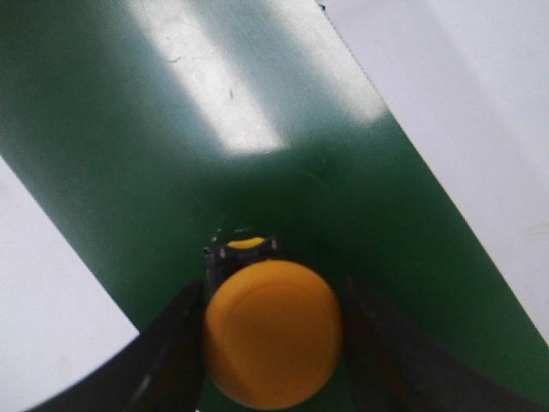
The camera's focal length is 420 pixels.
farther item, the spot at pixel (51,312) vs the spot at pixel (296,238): The spot at pixel (51,312)
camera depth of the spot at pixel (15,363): 262 millimetres
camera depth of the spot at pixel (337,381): 69 millimetres
